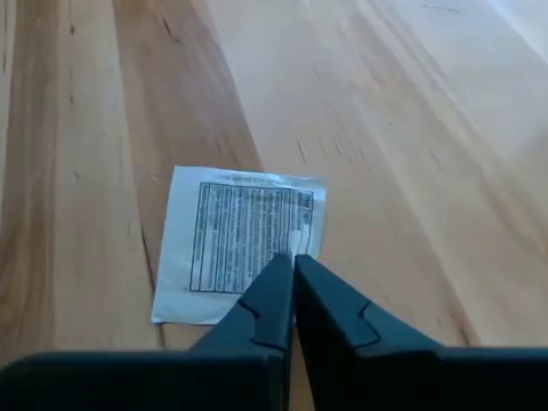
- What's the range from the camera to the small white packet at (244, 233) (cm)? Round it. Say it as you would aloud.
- Twelve centimetres.
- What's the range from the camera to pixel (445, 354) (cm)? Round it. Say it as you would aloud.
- Four centimetres.
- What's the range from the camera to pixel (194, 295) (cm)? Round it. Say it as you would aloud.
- Eleven centimetres.
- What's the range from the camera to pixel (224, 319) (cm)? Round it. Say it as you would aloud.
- Seven centimetres.
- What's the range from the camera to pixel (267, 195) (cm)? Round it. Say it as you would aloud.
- Twelve centimetres.
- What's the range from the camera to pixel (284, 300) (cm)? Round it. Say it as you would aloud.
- Eight centimetres.
